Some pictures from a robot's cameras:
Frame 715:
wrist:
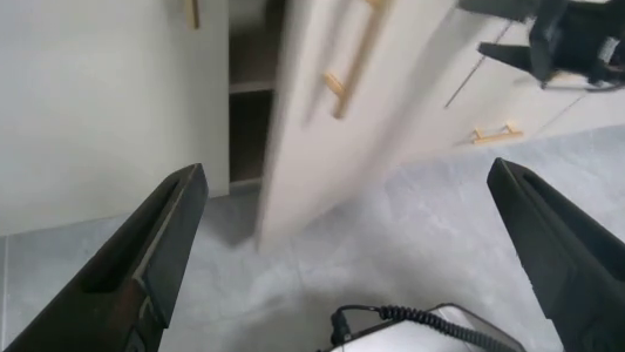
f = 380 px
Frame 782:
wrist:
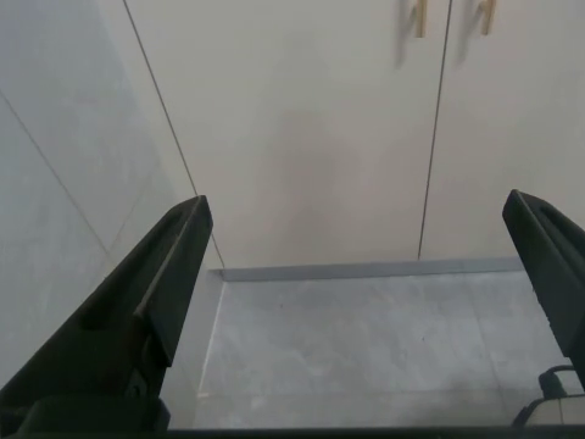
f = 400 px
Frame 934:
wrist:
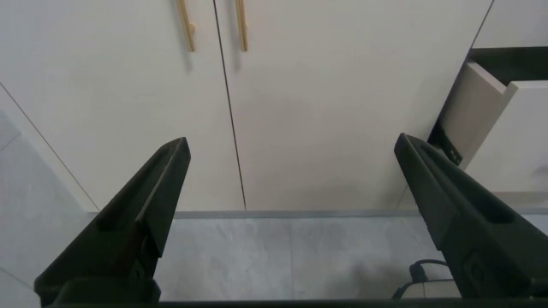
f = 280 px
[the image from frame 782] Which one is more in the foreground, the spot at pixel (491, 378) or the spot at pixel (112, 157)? The spot at pixel (112, 157)
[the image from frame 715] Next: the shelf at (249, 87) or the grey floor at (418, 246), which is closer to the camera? The shelf
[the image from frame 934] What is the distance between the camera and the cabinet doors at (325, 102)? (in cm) About 49.1 centimeters
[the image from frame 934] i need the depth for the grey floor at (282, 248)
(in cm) About 73.3 centimeters
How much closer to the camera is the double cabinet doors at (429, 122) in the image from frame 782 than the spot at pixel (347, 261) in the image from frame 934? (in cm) 14.6 centimeters
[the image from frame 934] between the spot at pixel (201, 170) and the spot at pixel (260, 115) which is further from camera The spot at pixel (201, 170)
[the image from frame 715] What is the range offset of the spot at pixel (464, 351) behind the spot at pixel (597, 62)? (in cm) About 25.9 centimeters
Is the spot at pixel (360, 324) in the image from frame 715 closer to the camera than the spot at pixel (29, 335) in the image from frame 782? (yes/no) No
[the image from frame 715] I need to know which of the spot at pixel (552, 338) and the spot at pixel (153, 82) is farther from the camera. The spot at pixel (552, 338)
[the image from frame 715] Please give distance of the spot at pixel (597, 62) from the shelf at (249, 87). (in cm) About 40.2 centimeters
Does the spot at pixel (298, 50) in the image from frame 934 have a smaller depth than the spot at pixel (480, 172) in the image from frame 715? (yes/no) Yes
